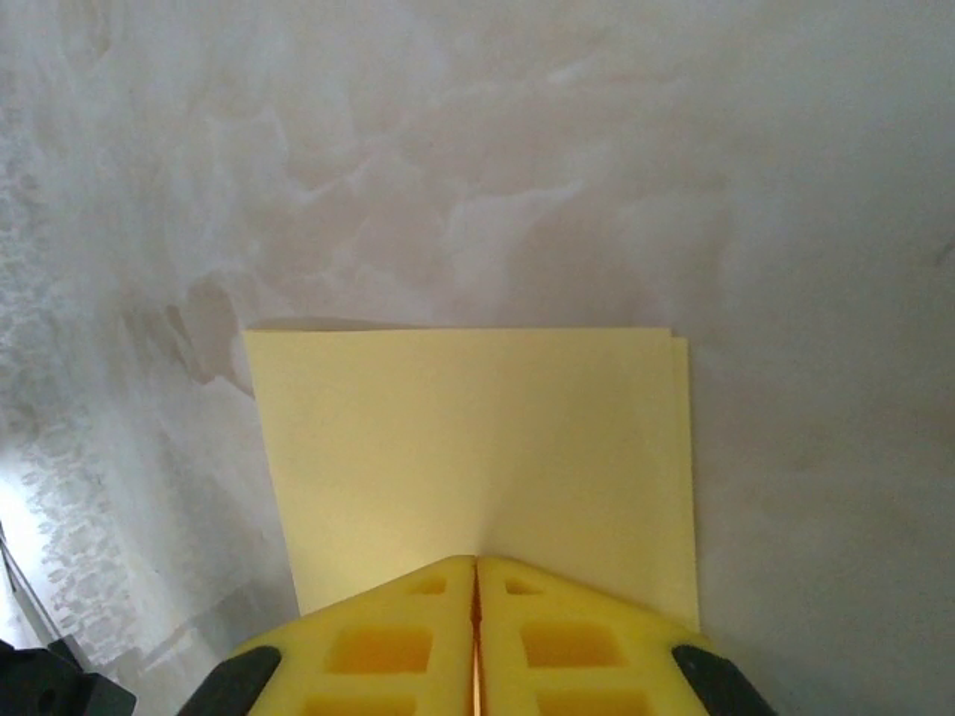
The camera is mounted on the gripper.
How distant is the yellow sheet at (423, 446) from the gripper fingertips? The gap between the jaw tips and the yellow sheet is about 0.9in.
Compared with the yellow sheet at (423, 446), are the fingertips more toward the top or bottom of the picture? The fingertips are closer to the bottom edge than the yellow sheet at (423, 446).
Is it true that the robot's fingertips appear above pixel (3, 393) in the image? No.
